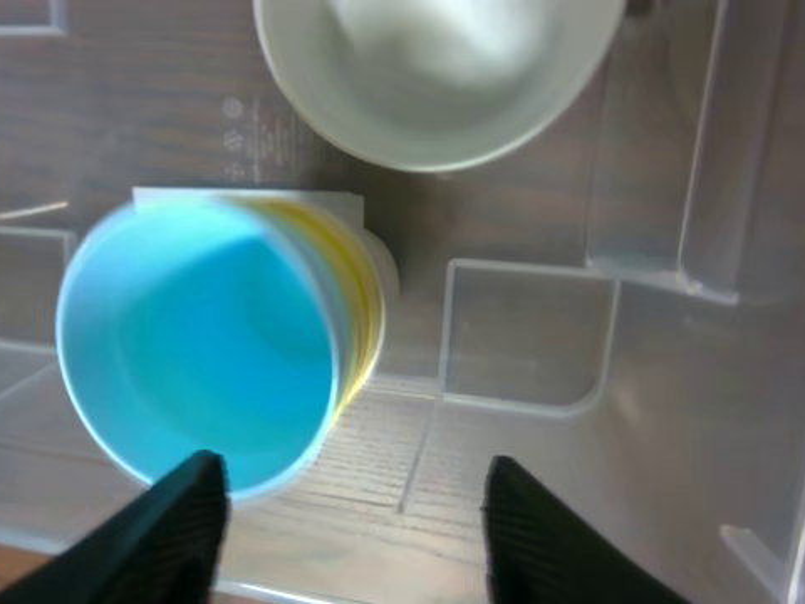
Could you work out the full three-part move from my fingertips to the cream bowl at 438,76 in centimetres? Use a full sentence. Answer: In the end effector's own frame, reaching the cream bowl at 438,76 takes a move of 3.7 cm to the right, 6.2 cm up and 17.9 cm forward.
